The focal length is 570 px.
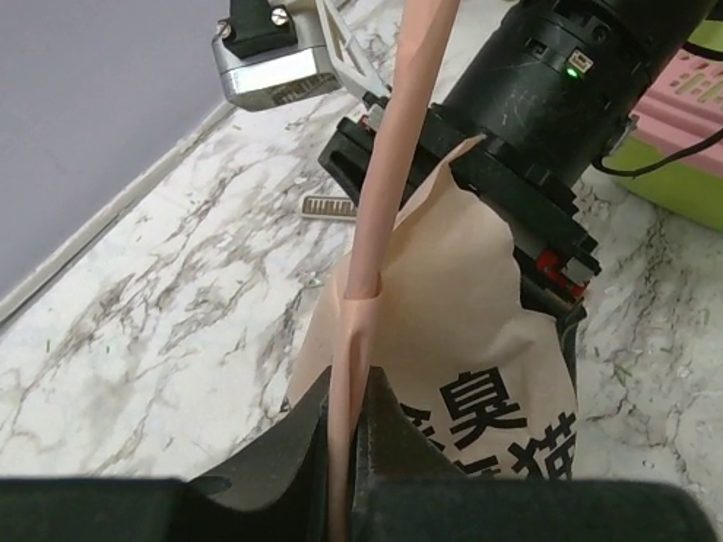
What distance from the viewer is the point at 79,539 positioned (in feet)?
0.101

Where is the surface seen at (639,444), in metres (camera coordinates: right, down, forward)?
(0.154, 0.096, 0.306)

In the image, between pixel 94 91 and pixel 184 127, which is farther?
pixel 184 127

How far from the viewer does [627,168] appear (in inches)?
14.87

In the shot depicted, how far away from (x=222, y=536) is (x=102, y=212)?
1.978 ft

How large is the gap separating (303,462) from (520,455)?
0.106m

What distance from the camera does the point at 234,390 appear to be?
408mm

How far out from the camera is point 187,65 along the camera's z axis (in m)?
0.607

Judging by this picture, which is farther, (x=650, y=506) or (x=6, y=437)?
(x=6, y=437)

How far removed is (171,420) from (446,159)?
1.062 ft

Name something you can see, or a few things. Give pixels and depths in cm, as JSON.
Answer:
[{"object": "bag", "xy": [447, 301], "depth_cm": 15.4}]

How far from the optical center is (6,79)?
0.494 metres

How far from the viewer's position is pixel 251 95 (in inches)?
8.28

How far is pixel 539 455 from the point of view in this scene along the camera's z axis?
170 mm

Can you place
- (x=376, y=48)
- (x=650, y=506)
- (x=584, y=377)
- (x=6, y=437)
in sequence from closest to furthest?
(x=650, y=506) < (x=584, y=377) < (x=6, y=437) < (x=376, y=48)

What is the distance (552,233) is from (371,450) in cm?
11.6

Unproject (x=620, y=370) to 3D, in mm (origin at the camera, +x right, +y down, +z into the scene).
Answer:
(155, 59, 334)

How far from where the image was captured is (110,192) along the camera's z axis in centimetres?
59.6
